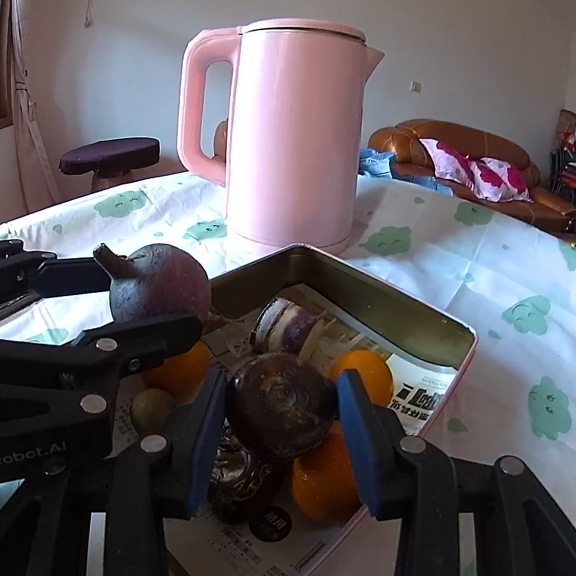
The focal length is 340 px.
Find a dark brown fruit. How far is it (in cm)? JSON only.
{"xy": [280, 403], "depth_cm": 11.1}
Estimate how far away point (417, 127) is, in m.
2.322
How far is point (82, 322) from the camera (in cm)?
23.1
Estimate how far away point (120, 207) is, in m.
0.374
